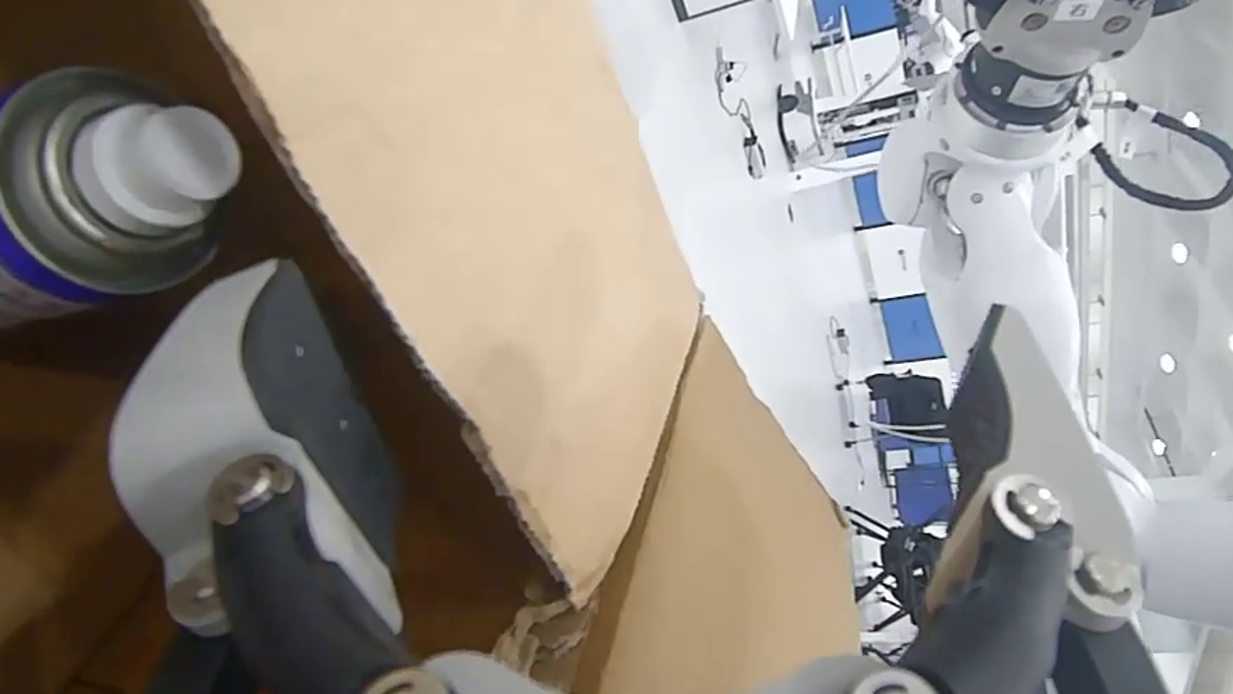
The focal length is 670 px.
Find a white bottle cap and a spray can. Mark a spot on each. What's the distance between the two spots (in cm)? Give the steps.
White bottle cap: at (151, 170), depth ≈ 10.4 cm
Spray can: at (76, 190), depth ≈ 10.4 cm
Difference in the image plane ≈ 1.3 cm
Depth difference = 10.4 - 10.4 = 0.0 cm
Distance = sqrt(difference in the image plane^2 + depth difference^2) = sqrt(1.3^2 + 0.0^2) = 1.3 cm
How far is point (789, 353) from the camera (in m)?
3.860
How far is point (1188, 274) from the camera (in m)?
6.077
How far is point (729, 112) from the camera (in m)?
3.441
